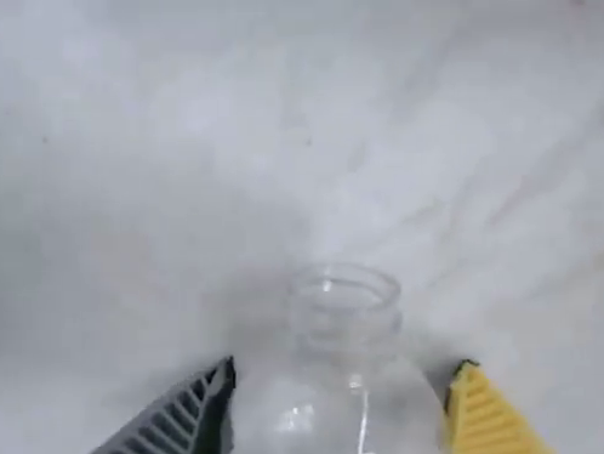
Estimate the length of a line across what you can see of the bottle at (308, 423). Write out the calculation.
Actual span ≈ 4.1 cm
Edge pixels: (228, 423), (440, 423)
Span in pixels = 440 − 228 = 212 px
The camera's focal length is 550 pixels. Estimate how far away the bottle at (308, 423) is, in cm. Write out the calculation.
Depth = focal length × actual span / span in pixels = 550 × 4.1 / 212 = 10.6 cm
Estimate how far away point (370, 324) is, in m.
0.115
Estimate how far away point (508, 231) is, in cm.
11.0
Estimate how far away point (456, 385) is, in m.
0.114
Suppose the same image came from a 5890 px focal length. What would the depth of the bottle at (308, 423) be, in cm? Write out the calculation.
Depth = focal length × actual span / span in pixels = 5890 × 4.1 / 212 = 113.9 cm
